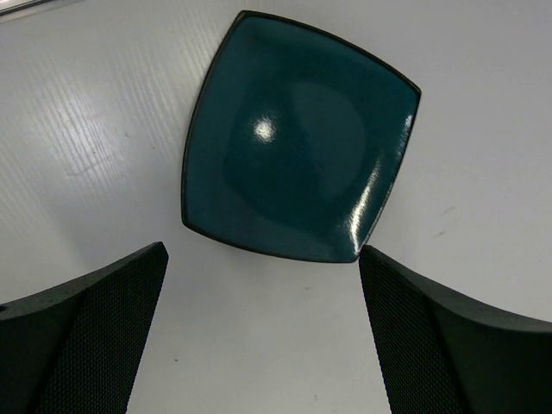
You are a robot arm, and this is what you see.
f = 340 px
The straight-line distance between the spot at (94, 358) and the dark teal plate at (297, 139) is 22.4 centimetres.
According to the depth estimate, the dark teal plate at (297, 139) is 28.0 centimetres from the camera.
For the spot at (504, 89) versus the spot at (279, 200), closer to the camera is the spot at (279, 200).
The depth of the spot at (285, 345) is 35.0 centimetres.
